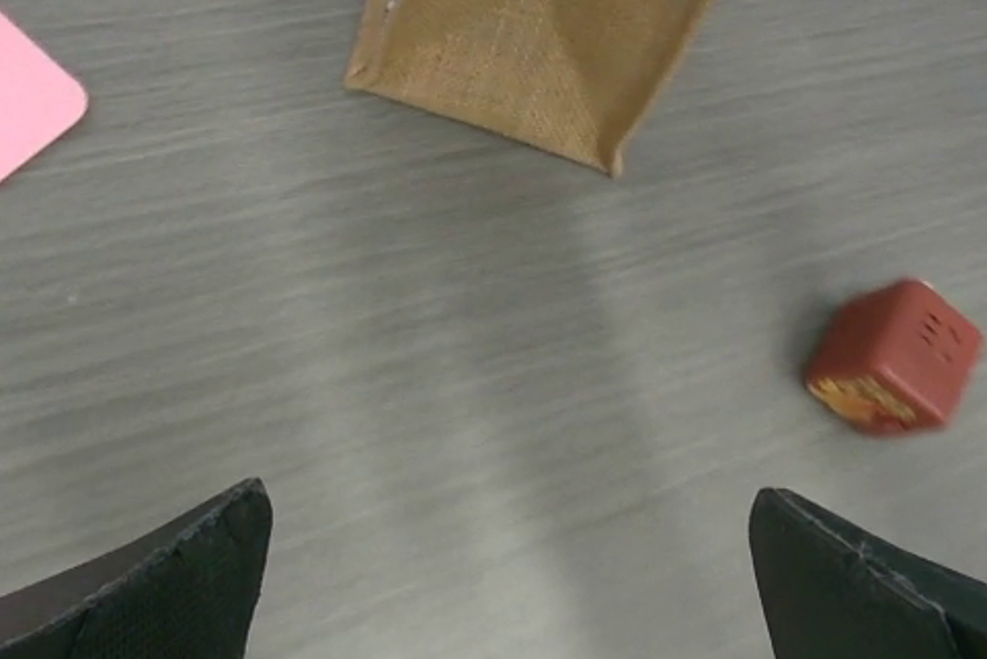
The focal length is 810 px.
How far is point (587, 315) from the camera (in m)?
0.392
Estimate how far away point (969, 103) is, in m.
0.497
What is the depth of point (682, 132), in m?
0.425
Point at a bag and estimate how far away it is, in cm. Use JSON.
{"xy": [530, 25], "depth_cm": 36.4}
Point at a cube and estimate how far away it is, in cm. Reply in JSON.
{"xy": [891, 364], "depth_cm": 37.5}
